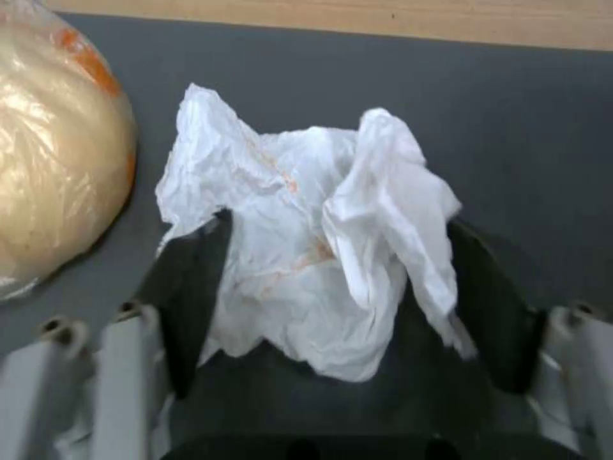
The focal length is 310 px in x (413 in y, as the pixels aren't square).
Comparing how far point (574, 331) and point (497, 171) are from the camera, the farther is point (497, 171).
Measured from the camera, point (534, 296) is 3.3 in away.
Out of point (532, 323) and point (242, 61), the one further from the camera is point (242, 61).
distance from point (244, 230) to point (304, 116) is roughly 2.2 in
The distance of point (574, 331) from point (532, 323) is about 0.3 in.
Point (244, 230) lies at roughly 4.7 in from the camera.
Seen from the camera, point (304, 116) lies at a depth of 5.9 in.
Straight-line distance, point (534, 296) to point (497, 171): 2.5 in.
